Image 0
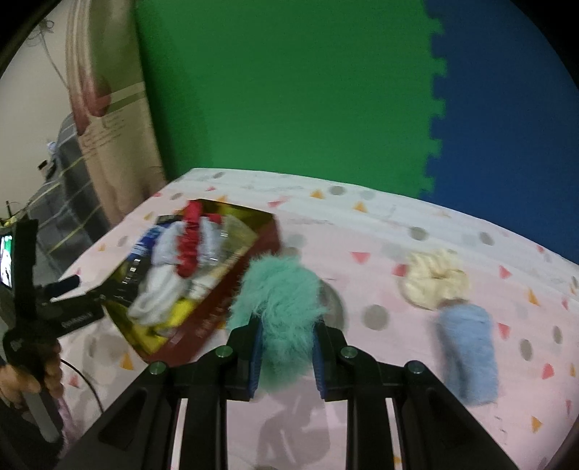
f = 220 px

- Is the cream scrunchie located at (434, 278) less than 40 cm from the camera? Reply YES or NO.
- YES.
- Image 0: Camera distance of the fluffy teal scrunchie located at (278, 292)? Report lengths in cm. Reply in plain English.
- About 11.6 cm from the camera.
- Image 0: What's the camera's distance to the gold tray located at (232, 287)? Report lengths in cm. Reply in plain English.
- Roughly 24.0 cm.
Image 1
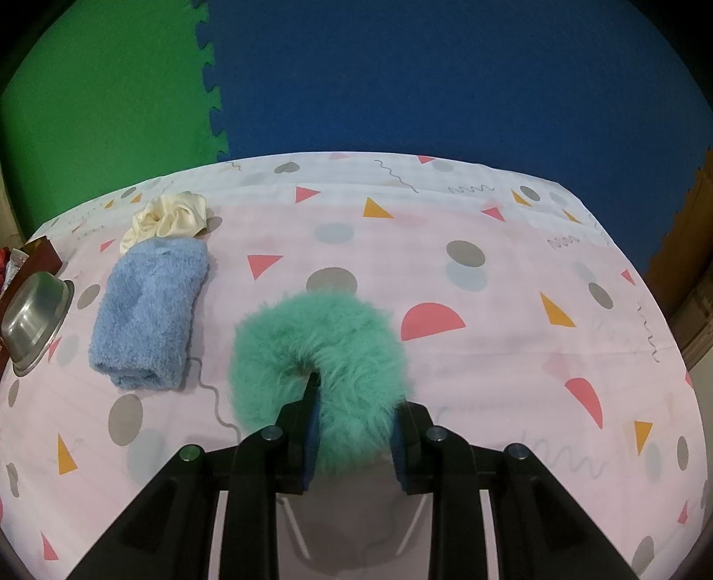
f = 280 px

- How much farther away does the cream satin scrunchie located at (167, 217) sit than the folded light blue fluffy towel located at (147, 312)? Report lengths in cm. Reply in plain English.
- It's 6.5 cm farther away.
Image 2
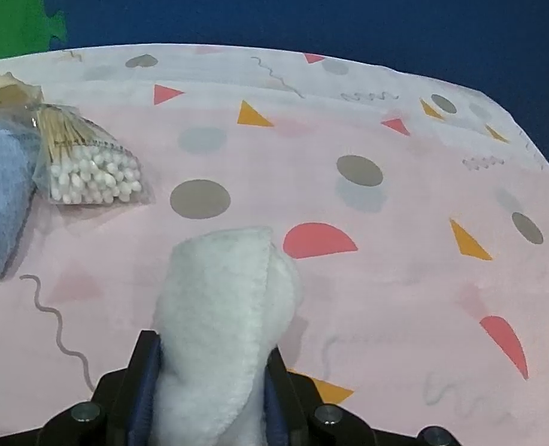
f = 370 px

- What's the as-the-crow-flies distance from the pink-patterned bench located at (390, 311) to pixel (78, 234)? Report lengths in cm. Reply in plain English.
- Roughly 15.2 cm in a straight line.
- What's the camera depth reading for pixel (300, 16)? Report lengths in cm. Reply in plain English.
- It's 35.5 cm away.
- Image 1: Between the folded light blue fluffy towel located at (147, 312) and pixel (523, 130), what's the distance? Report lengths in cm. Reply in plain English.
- Approximately 47.2 cm.
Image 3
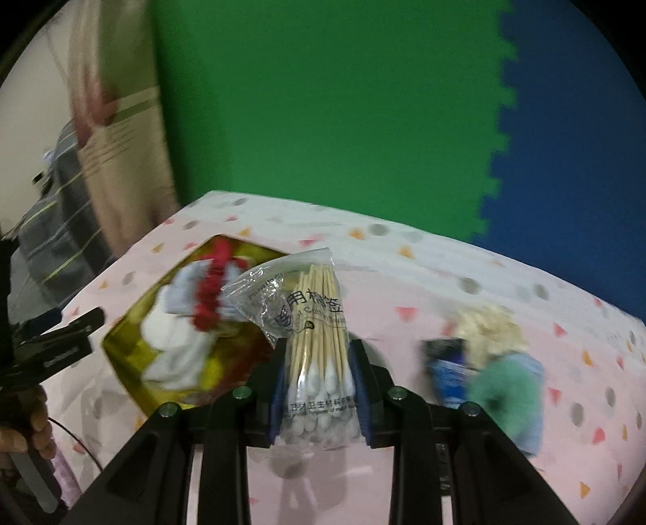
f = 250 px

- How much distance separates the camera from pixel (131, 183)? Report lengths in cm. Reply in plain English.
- Pixel (131, 183) sits about 43.5 cm away.
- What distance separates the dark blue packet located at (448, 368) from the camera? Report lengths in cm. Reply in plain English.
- Approximately 19.9 cm.
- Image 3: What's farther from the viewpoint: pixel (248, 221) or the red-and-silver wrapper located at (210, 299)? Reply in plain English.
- It would be pixel (248, 221).
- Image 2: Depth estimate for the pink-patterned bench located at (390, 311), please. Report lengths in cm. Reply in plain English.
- Depth: 15.8 cm.
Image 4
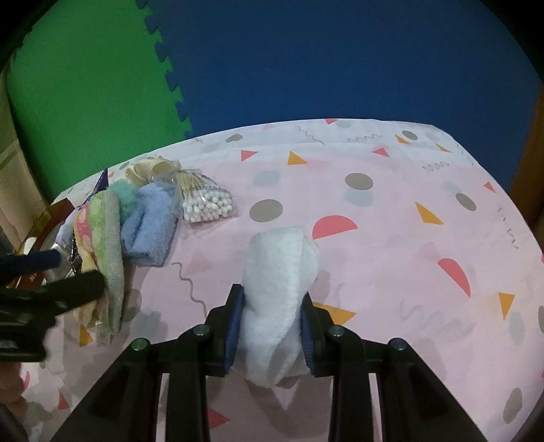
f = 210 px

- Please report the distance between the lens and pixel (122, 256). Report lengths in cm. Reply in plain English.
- It's about 15.6 cm away.
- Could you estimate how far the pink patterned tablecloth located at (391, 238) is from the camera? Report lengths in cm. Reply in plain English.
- About 14.9 cm.
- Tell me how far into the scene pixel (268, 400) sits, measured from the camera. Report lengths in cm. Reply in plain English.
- Roughly 9.0 cm from the viewpoint.
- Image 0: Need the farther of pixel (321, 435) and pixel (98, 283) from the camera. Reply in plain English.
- Probably pixel (98, 283).
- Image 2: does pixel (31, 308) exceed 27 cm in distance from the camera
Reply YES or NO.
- NO.
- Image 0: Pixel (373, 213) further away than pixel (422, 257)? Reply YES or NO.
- YES.
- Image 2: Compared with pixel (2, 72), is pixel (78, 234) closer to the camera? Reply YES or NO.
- YES.
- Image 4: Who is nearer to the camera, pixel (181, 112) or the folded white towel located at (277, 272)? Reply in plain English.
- Should be the folded white towel located at (277, 272).
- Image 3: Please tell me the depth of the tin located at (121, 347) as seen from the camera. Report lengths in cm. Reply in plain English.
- 23.9 cm from the camera.
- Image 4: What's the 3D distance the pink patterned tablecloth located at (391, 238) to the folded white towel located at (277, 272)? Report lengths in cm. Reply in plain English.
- ~10.9 cm
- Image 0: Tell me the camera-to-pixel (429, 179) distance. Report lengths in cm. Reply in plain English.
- About 33.5 cm from the camera.
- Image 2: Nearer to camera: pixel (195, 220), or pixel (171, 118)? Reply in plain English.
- Pretty sure it's pixel (195, 220).
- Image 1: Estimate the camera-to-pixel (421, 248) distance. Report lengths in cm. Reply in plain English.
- Roughly 19.6 cm.
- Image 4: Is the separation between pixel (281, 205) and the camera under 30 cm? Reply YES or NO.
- YES.
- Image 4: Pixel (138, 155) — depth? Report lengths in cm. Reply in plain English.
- 41.9 cm from the camera.
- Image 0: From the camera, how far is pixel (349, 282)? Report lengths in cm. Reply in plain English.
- The depth is 25.9 cm.
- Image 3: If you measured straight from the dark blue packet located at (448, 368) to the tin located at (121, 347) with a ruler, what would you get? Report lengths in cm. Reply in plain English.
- 38.2 cm or so.
